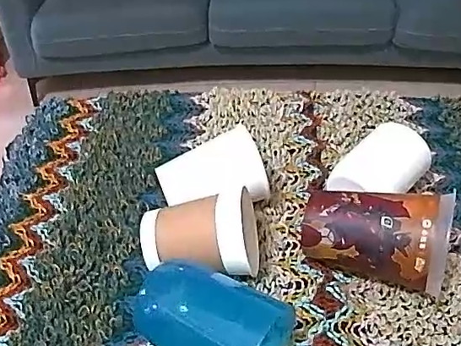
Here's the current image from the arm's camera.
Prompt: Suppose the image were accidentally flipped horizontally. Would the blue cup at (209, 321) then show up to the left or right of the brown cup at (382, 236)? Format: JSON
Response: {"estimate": "right"}

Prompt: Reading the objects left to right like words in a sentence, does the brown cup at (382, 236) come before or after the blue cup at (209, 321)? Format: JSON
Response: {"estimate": "after"}

